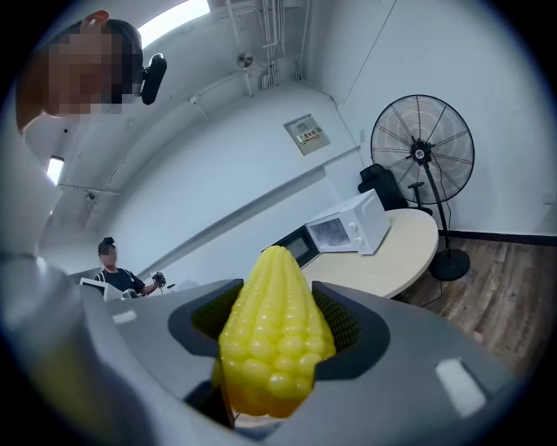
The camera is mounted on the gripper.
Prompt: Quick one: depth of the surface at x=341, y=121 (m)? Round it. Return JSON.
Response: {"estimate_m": 1.6}

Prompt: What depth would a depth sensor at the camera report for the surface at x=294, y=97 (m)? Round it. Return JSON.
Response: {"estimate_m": 1.6}

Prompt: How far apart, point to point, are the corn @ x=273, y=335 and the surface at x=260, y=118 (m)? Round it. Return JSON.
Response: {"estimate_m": 2.2}

